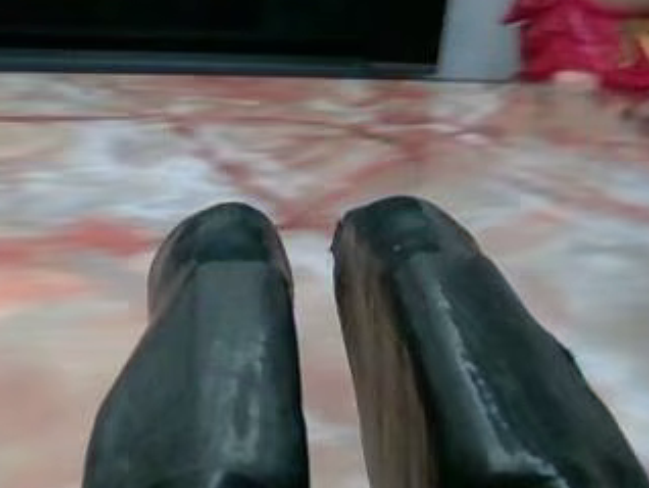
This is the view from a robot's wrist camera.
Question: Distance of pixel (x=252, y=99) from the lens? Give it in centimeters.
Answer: 75.2 cm

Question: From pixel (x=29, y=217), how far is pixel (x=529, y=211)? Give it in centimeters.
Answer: 31.3 cm

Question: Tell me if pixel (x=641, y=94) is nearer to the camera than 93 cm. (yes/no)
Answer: No

